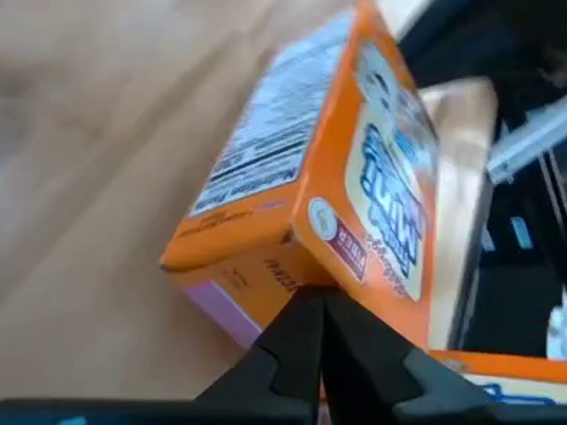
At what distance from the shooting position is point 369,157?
129 mm

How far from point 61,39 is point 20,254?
57 mm

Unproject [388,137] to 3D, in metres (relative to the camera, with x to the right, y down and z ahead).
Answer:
(0.032, -0.023, 0.143)

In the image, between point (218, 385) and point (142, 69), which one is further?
point (142, 69)

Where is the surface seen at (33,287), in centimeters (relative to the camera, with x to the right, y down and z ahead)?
(-5.9, 1.8, 10.8)

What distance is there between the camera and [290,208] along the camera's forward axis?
9.7 centimetres

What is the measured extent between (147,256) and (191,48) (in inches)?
2.87

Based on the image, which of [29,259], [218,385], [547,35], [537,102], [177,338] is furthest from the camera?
[537,102]

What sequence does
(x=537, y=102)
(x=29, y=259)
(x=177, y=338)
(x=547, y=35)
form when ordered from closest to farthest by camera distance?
(x=29, y=259) < (x=177, y=338) < (x=547, y=35) < (x=537, y=102)

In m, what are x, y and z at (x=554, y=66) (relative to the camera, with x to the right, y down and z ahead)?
(0.105, -0.056, 0.181)

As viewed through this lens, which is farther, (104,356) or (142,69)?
(142,69)

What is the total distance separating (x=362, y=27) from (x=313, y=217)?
0.268ft

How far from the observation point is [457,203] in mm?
338

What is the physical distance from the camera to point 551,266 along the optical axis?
0.567m

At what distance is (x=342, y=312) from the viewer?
88 mm

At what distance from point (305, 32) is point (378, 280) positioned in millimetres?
140

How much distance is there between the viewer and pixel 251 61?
0.598 feet

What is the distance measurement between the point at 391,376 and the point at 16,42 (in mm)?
114

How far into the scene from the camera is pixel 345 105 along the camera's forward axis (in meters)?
0.127

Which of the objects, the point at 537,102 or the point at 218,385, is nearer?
the point at 218,385

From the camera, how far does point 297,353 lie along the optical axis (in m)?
0.070

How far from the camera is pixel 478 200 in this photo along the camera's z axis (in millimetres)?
377

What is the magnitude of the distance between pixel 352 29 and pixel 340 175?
61 millimetres
